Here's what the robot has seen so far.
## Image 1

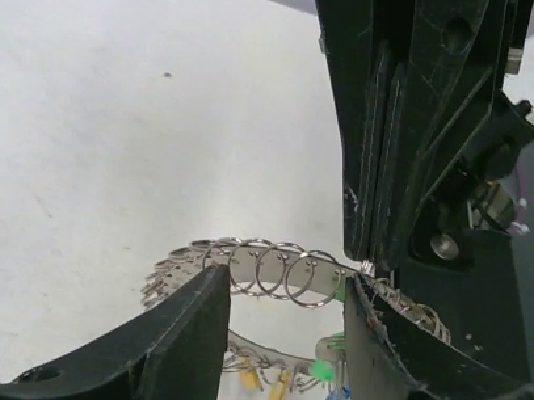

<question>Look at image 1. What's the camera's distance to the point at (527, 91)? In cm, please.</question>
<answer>approximately 42.6 centimetres</answer>
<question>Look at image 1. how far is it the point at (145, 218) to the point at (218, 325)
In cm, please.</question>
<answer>approximately 34.1 centimetres</answer>
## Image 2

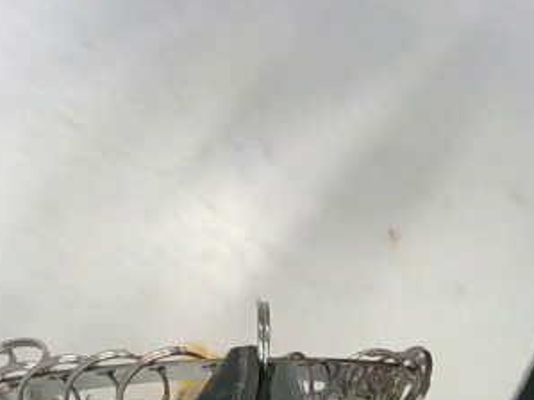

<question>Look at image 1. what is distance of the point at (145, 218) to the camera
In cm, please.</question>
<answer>approximately 46.1 centimetres</answer>
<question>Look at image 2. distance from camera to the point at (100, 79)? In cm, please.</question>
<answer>approximately 40.6 centimetres</answer>
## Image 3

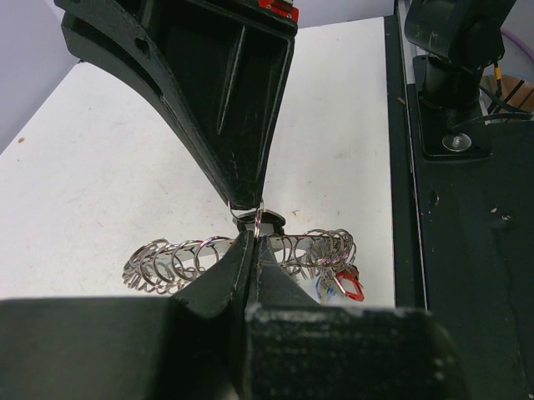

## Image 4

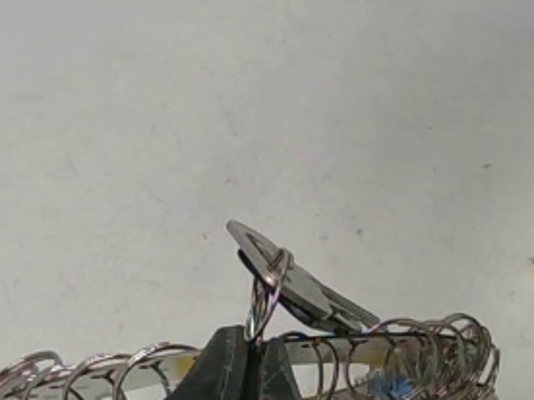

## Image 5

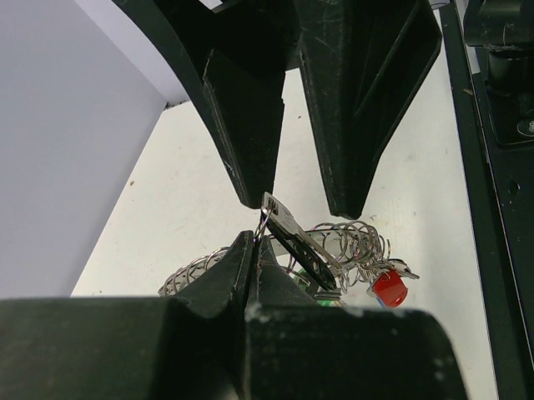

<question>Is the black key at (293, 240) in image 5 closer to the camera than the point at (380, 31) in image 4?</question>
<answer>yep</answer>
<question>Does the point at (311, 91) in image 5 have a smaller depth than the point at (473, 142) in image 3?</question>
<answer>yep</answer>
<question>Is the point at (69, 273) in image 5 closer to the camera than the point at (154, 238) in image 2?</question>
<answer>nope</answer>
